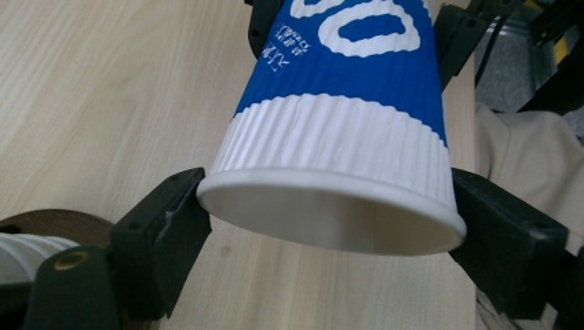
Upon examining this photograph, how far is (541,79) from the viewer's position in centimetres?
115.1

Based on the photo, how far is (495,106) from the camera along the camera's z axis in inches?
42.77

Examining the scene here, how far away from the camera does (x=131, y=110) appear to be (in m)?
0.191

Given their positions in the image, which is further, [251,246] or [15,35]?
[15,35]

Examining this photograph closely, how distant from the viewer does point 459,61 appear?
11.0 cm

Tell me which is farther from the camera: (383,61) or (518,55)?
(518,55)

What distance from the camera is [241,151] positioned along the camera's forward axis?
6.2 cm

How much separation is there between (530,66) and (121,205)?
149.9 cm

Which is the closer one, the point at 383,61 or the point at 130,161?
the point at 383,61

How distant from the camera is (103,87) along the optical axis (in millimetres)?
194

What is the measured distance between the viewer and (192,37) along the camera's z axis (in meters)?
0.213

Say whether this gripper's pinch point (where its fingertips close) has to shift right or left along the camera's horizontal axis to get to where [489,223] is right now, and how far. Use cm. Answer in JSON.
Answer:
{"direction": "right", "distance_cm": 3.5}

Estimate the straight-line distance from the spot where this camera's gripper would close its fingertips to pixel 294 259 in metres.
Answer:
0.077

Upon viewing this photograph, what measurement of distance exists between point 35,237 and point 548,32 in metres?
1.621

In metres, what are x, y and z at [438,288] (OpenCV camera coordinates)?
(0.087, 0.073, 0.177)

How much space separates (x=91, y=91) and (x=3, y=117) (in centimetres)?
5.1

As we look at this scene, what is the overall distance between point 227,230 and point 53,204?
10.0cm

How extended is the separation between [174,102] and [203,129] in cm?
2.8

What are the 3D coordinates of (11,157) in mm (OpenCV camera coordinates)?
(-165, -5, 174)

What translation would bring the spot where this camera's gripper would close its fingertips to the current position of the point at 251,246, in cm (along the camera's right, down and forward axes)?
(-3.3, 4.0, 6.0)

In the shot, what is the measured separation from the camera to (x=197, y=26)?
217 millimetres

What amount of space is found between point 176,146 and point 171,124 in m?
0.016

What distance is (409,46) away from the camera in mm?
69

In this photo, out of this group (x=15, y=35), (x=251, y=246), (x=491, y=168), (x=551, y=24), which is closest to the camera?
(x=251, y=246)

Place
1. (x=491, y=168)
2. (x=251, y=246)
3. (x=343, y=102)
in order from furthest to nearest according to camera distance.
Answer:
(x=491, y=168) > (x=251, y=246) > (x=343, y=102)

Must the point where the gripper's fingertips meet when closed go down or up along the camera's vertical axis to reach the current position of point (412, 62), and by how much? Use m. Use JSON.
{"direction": "up", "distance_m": 0.031}

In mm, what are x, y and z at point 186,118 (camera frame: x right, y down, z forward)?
(-68, -30, 194)
